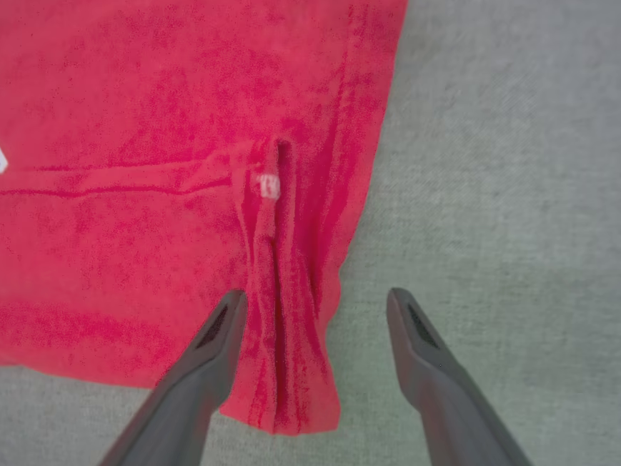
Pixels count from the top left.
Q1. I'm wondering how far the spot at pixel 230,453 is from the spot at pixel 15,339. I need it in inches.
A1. Around 3.9in.

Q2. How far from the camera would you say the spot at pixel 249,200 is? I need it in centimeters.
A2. Somewhere near 11.8cm.

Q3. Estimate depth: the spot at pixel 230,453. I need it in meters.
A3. The depth is 0.138m.

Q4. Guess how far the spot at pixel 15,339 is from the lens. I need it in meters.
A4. That's 0.137m.

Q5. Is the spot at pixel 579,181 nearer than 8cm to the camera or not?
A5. no

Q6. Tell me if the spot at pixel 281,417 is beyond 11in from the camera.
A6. no

